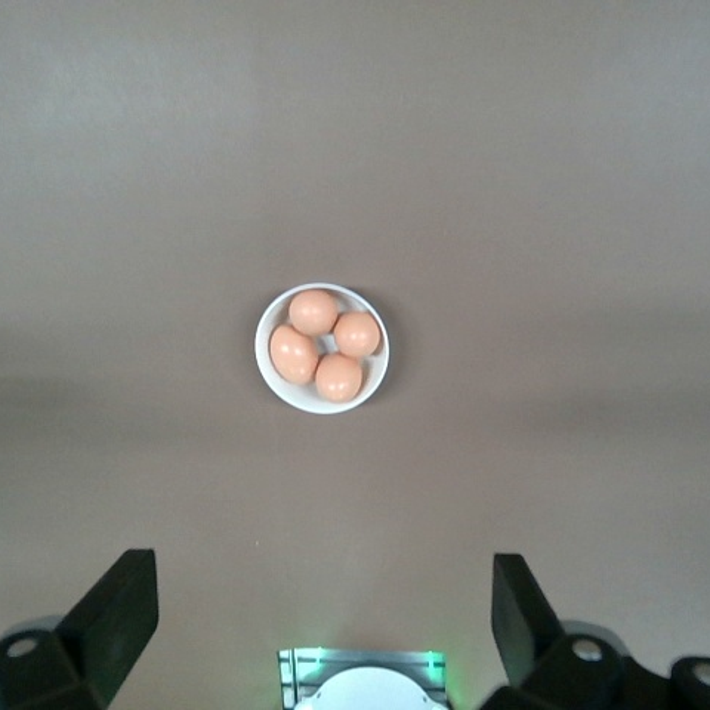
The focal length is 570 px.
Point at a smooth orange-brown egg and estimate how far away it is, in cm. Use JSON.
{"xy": [312, 309], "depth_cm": 49.1}
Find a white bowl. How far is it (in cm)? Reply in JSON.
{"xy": [302, 398], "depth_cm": 53.0}
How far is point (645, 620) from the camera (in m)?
0.629
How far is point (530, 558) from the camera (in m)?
0.613
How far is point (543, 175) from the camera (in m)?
0.495
